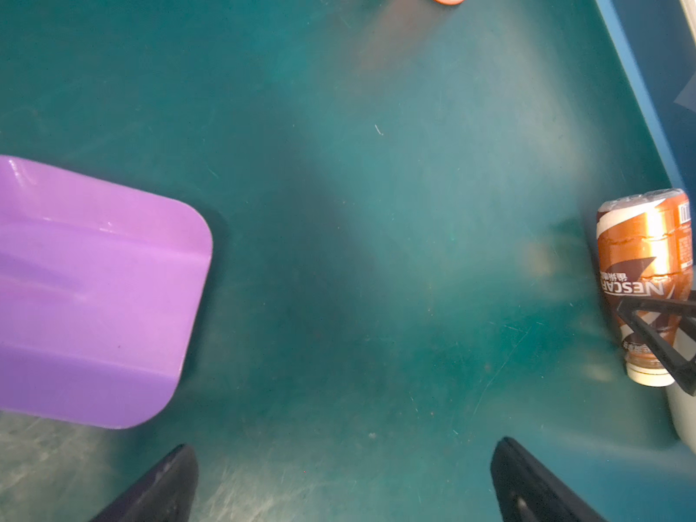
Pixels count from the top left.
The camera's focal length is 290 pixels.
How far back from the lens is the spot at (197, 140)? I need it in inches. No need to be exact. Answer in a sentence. The distance from the camera to the spot at (197, 140) is 5 inches.
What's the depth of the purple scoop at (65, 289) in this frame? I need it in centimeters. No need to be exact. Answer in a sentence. Seen from the camera, the purple scoop at (65, 289) lies at a depth of 10 centimeters.
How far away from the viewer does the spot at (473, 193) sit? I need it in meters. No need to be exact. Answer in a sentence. The camera is separated from the spot at (473, 193) by 0.21 meters.
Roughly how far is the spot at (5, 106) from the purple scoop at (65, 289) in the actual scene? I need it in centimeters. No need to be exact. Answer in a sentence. The actual distance between the spot at (5, 106) and the purple scoop at (65, 289) is close to 6 centimeters.
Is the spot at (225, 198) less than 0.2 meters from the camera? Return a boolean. true
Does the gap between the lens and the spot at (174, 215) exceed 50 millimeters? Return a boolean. true
